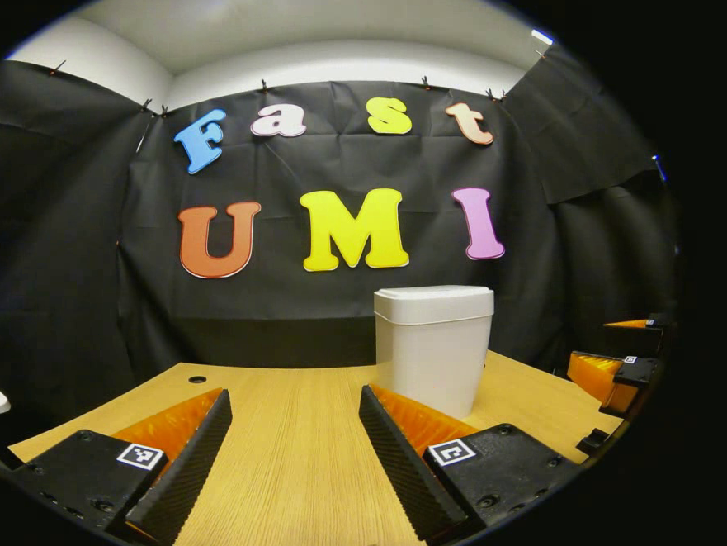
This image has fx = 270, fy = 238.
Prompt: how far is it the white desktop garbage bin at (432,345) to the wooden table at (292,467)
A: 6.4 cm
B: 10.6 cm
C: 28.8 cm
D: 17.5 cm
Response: C

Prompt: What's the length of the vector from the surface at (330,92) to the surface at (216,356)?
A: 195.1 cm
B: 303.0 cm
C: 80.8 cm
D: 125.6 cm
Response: D

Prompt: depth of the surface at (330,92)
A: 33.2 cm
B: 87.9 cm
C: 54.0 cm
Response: B

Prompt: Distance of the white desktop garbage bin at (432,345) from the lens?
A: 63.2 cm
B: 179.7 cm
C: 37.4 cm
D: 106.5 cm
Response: C

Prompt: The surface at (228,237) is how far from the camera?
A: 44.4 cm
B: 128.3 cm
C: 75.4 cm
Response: C

